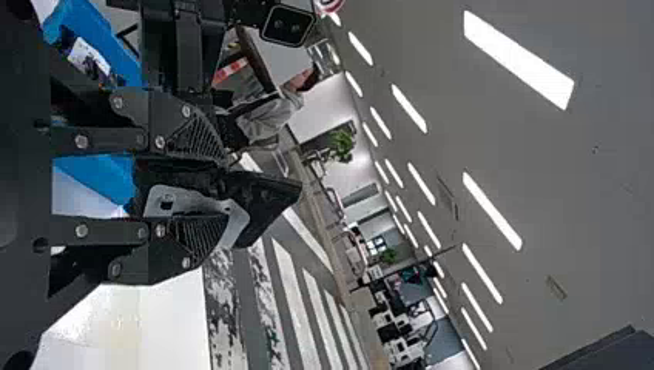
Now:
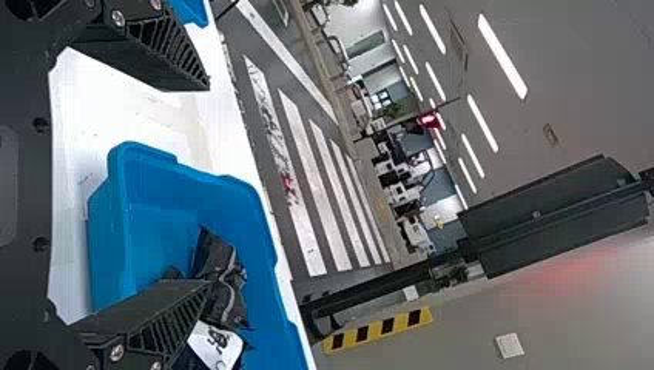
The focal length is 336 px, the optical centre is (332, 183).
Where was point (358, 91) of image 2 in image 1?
[354, 238]
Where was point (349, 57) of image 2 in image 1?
[344, 206]
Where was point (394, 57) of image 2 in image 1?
[387, 206]
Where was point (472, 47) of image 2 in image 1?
[460, 199]
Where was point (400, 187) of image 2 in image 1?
[401, 343]
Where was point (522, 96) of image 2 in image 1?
[517, 247]
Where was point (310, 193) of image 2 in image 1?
[299, 357]
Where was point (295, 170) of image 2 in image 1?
[283, 327]
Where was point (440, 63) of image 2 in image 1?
[432, 214]
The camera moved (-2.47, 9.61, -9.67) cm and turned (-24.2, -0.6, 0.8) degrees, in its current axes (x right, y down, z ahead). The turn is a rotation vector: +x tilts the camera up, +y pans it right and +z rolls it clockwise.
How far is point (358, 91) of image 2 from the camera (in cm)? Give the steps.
In image 1: (354, 238)
Lens distortion: small
Without the rotation = (354, 238) rotated by (24.2, 0.6, -0.8) degrees = (358, 93)
Disparity in y = 93 - 91 = 2 px, too small to triangulate
Depth ≈ 755.5 cm
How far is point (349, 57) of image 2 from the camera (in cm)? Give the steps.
In image 1: (344, 206)
Lens distortion: small
Without the rotation = (344, 206) rotated by (24.2, 0.6, -0.8) degrees = (348, 59)
Disparity in y = 59 - 57 = 2 px, too small to triangulate
Depth ≈ 752.2 cm
